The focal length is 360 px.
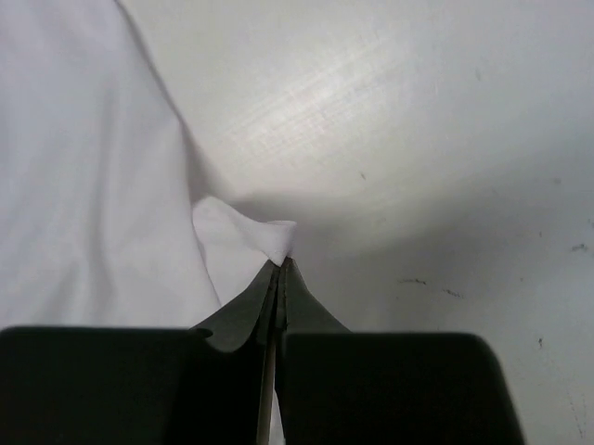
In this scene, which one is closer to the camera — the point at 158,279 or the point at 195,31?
the point at 195,31

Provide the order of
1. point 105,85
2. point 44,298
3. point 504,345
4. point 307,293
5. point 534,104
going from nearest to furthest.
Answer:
point 307,293 < point 534,104 < point 504,345 < point 105,85 < point 44,298

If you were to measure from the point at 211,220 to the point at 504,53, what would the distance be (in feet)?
0.576

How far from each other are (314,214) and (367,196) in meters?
0.032

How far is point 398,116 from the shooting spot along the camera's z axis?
7.40 inches

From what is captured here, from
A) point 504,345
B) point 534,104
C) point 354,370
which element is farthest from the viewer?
point 504,345

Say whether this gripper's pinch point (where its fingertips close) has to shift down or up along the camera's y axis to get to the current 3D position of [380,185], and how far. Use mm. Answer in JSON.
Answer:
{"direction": "up", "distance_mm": 40}

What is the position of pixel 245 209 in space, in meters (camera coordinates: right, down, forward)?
(-0.031, -0.011, 0.218)

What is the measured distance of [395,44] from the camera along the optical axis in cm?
18.1

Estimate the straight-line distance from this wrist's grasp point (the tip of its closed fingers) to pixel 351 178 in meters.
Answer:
0.076

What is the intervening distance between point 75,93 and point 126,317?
0.152m

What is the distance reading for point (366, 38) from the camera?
7.23 inches

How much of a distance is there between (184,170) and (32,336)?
7.80 inches

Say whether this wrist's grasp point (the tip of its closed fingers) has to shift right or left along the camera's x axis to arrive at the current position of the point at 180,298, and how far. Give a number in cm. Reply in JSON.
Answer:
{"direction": "left", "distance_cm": 7.1}

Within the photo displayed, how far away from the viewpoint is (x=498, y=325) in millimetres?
199

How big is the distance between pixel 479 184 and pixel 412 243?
1.79 inches

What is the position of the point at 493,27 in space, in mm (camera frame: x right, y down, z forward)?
(93, -95, 170)

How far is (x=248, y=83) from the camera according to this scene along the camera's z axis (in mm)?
202

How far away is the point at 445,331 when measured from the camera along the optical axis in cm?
20.6

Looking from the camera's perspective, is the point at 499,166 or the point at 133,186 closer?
the point at 499,166

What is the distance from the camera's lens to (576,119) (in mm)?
171

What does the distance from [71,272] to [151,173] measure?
0.101 metres

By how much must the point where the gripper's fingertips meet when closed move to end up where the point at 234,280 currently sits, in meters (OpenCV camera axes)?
(-0.032, 0.016, 0.074)

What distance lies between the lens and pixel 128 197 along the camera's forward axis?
23.4cm

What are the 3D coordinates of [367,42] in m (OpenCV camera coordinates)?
(0.036, -0.095, 0.184)

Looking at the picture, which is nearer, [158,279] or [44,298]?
[158,279]

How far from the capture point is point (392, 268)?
0.206 m
